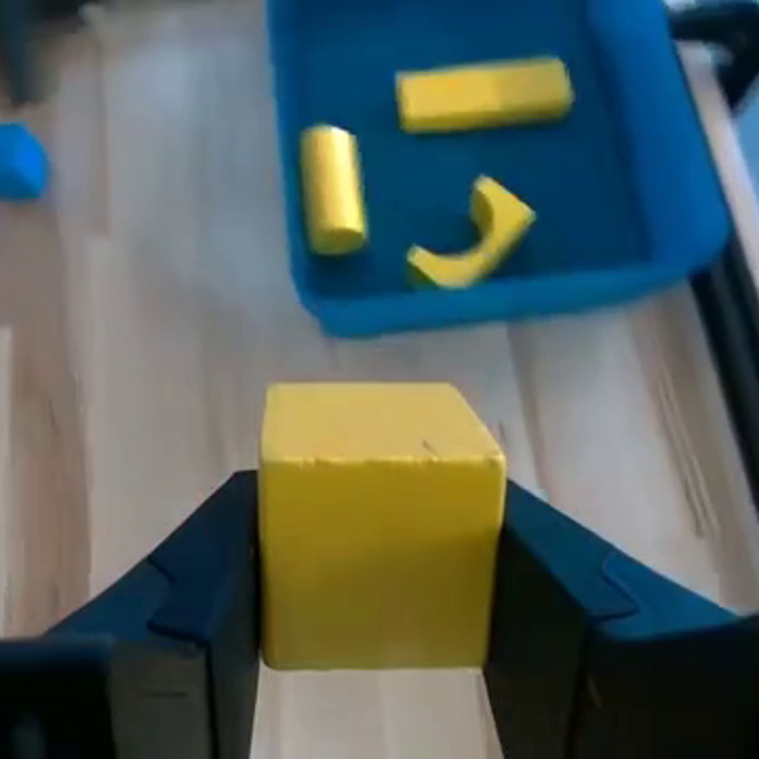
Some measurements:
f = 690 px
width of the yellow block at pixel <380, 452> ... 2.9 cm
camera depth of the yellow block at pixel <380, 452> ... 8.2 cm
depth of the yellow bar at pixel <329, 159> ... 35.8 cm
